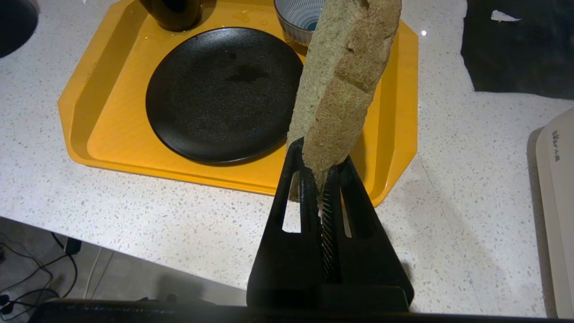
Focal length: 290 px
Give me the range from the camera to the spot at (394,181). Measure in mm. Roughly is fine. Approximately 321 millimeters.
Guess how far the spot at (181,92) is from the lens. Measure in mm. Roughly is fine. 382 millimeters or so.
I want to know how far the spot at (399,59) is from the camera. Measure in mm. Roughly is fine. Roughly 376 millimeters from the viewpoint.
